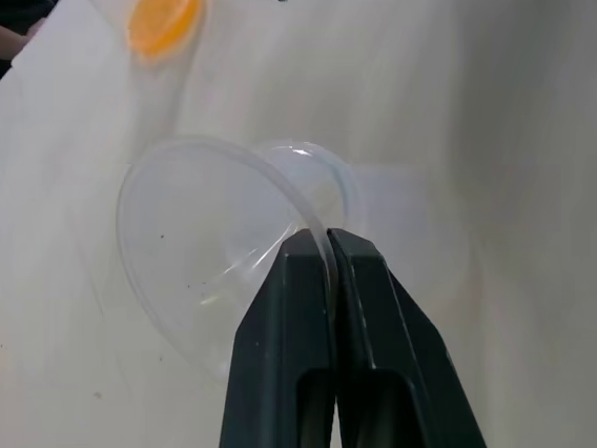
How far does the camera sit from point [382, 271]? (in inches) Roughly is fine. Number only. 3
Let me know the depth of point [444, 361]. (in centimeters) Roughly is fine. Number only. 6
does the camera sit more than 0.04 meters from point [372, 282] yes
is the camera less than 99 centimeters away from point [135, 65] yes
